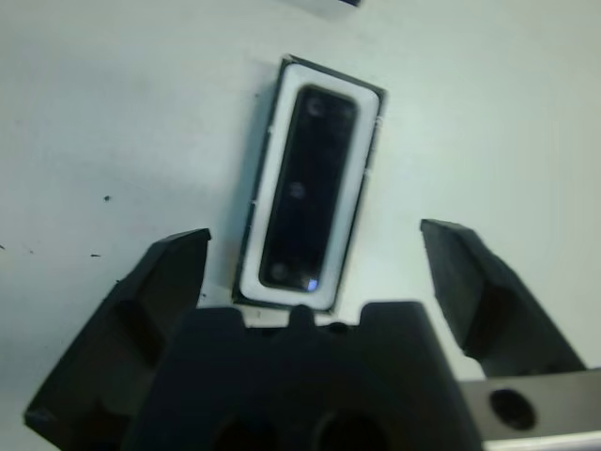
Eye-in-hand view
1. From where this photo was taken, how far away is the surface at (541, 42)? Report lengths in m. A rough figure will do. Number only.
0.18
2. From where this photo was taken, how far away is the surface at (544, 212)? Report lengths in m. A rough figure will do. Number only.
0.19
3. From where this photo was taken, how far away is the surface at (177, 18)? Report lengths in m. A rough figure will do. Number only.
0.12
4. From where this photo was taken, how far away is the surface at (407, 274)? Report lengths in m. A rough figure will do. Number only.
0.17
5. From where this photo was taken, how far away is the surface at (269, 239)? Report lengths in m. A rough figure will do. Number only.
0.12
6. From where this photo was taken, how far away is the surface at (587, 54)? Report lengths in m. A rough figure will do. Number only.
0.19
